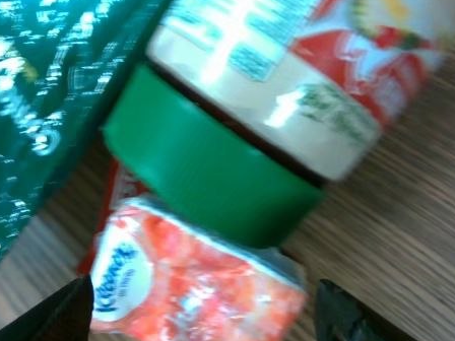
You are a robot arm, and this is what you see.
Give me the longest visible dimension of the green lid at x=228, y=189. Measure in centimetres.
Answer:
Roughly 6.0 centimetres.
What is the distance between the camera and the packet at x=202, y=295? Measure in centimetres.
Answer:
Maybe 11.5 centimetres.
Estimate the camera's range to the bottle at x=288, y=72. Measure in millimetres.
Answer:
Approximately 68 millimetres.
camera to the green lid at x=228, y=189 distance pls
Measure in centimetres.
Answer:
7.6 centimetres.
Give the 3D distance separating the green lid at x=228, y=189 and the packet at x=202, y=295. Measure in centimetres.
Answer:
~5.6 centimetres
